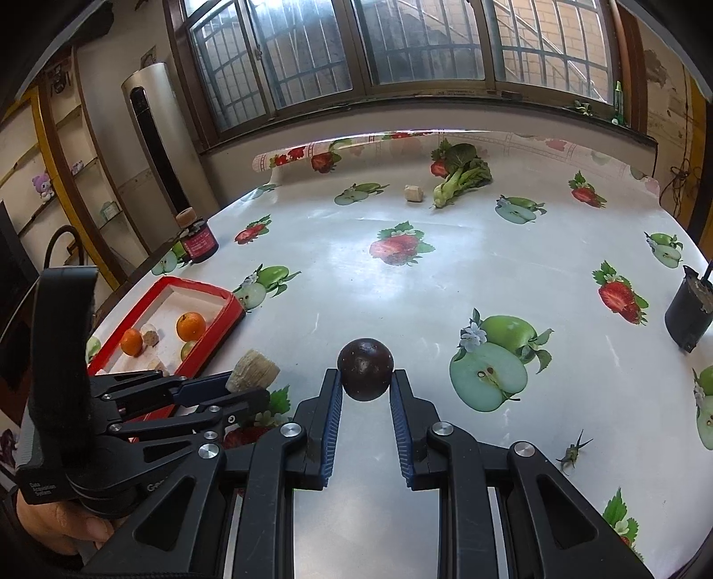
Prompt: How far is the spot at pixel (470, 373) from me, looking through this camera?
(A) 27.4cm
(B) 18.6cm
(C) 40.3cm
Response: B

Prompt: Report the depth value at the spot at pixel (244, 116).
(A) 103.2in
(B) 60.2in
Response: B

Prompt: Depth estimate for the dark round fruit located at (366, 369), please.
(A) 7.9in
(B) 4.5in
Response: B

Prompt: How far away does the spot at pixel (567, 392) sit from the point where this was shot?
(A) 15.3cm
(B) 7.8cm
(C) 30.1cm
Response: A

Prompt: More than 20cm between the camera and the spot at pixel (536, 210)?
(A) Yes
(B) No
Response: A

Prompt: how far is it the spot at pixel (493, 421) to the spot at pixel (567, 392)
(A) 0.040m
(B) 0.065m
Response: B

